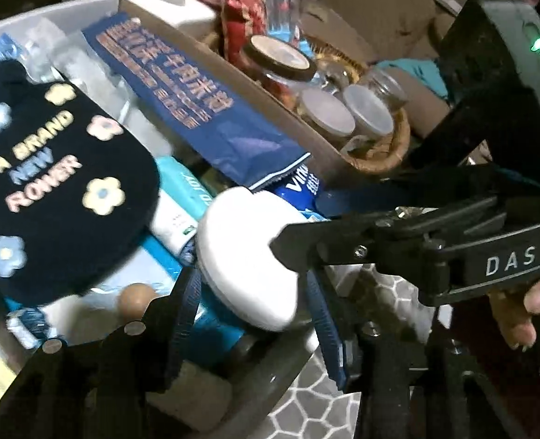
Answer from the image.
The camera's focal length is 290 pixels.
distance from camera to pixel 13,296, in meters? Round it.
0.09

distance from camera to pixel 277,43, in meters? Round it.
0.32

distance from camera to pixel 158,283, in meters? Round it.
0.15

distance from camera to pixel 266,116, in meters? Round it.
0.24

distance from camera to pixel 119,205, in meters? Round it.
0.13

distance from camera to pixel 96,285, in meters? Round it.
0.13

